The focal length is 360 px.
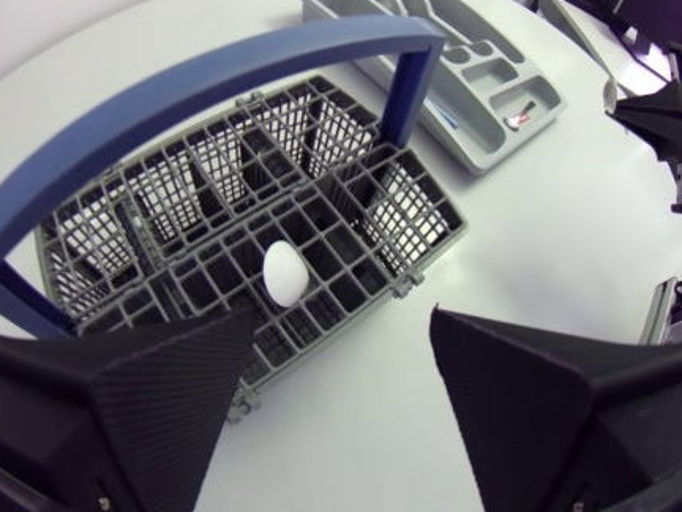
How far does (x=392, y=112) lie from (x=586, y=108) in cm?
57.3

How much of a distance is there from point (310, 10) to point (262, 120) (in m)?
0.307

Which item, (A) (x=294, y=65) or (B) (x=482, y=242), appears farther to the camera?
(B) (x=482, y=242)

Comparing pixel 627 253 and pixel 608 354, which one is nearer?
pixel 608 354

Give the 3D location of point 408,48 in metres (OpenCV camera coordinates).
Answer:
(0.027, -0.083, 0.125)

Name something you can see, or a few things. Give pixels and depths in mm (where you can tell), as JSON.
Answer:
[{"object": "cutlery basket", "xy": [395, 218]}, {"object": "white spoon", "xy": [281, 271], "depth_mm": 136}]

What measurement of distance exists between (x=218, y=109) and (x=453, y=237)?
291 mm

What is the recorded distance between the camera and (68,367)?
4.1 centimetres

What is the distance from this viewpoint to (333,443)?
0.817 ft

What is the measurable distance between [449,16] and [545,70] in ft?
0.703

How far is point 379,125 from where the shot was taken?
20.7cm

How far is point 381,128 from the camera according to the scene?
0.205 metres

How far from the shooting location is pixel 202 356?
0.074m

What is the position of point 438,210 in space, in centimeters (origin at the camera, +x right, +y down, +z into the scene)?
(5.9, -2.7, 21.2)

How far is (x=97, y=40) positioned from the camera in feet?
1.206

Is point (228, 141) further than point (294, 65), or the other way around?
point (228, 141)

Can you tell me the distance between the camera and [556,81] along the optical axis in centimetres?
52.4

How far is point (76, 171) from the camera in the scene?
70 mm
